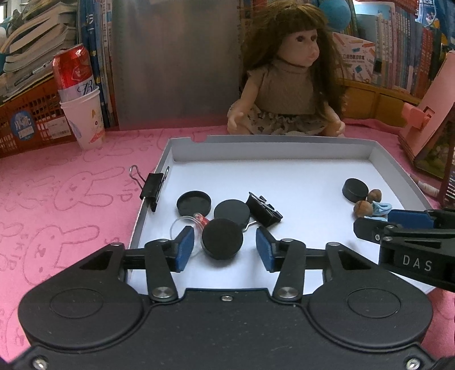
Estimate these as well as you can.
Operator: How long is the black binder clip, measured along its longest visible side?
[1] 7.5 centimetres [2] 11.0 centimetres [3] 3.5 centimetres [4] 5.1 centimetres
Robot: 3
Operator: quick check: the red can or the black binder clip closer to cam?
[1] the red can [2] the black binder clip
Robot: 2
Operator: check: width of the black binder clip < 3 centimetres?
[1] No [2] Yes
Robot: 2
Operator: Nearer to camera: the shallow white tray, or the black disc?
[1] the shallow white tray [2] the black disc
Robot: 2
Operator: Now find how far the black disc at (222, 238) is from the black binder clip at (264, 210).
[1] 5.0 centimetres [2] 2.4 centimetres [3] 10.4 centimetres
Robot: 1
